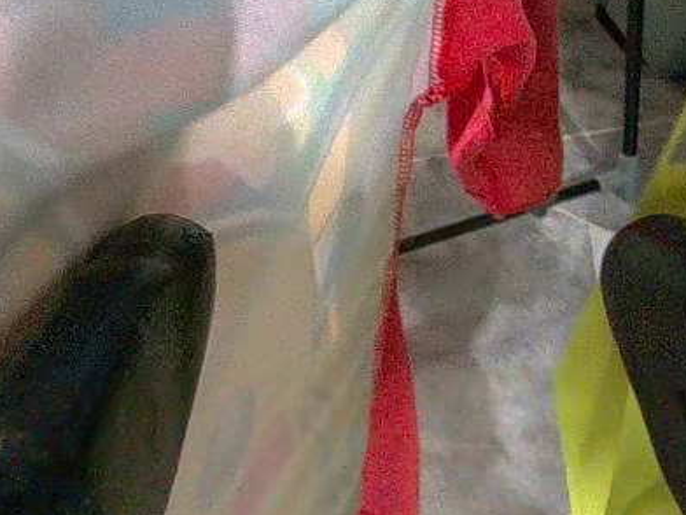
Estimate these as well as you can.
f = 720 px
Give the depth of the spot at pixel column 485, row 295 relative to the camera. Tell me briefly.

Somewhere near 86 cm.

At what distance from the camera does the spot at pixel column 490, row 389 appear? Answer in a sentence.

I'd estimate 81 cm.

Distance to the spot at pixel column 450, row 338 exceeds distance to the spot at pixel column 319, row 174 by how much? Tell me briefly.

About 68 cm.

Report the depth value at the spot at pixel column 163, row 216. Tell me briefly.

9 cm, roughly.

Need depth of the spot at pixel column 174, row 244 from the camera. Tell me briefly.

Roughly 8 cm from the viewpoint.

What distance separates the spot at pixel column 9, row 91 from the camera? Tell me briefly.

Roughly 7 cm.

